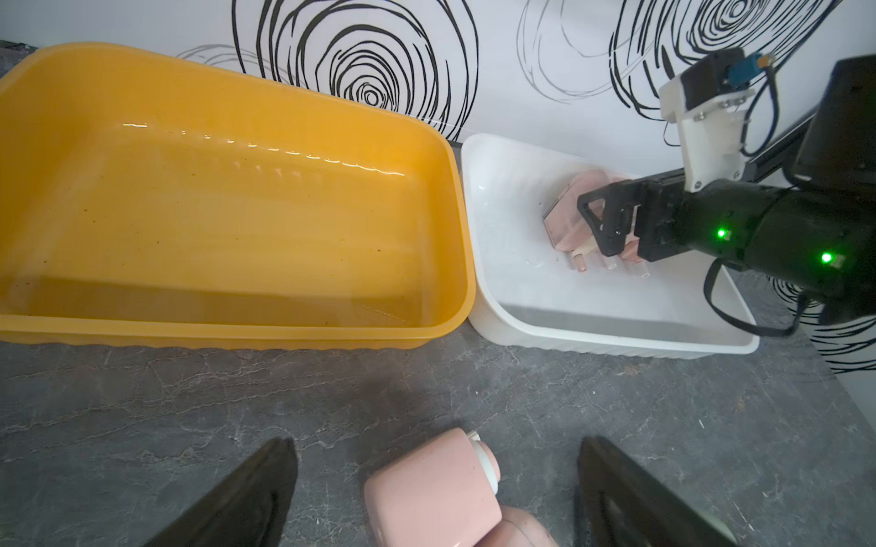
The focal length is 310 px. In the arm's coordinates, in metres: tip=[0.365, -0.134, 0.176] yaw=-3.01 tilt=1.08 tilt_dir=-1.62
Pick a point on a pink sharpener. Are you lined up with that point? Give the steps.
Pink sharpener: at (431, 487)
Going straight down, the gripper lands at: (381, 468)
Offset right in the picture: about 0.029 m
Offset up in the picture: about -0.009 m
Picture right, in the arm's axes = (cos(yaw), sin(yaw)) = (cos(-3.01), sin(-3.01)) = (-0.991, -0.131)
Picture up, in the arm's axes = (-sin(yaw), cos(yaw)) = (0.131, -0.991)
Move = offset right * picture right + offset up * picture up = 0.029 * (-0.991, -0.131) + (-0.009) * (0.131, -0.991) = (-0.030, 0.005) m
New position = tip + move = (0.365, -0.134) + (-0.030, 0.005) = (0.335, -0.129) m
Length of the move = sqrt((-0.030)^2 + 0.005^2) = 0.030 m
Lined up (within 0.02 m)? 0.030 >= 0.02, so no
